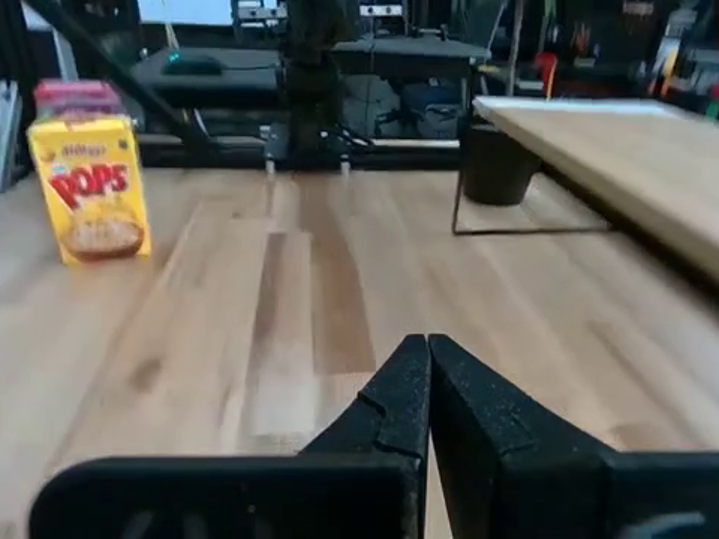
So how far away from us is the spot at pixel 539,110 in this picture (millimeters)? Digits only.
428
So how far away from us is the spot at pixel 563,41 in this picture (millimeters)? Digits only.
2185
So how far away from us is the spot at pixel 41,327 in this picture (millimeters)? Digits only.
369
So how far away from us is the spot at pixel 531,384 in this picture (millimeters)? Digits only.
328
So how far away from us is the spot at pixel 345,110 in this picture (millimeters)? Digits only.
726
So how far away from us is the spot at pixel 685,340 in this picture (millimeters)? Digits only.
377
